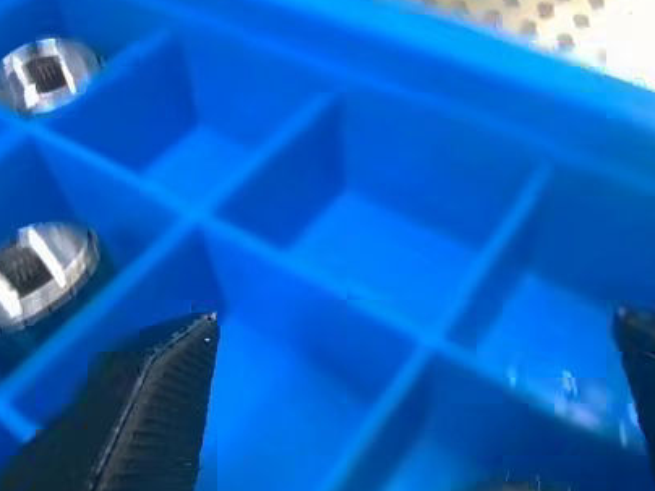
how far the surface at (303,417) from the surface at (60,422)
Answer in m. Roughly 0.07 m
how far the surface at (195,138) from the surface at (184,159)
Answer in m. Roughly 0.01 m
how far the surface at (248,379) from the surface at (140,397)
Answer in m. Roughly 0.07 m
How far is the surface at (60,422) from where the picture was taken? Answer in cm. Roughly 7 cm
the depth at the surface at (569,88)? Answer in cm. Roughly 12 cm
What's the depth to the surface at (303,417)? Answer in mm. Roughly 134 mm
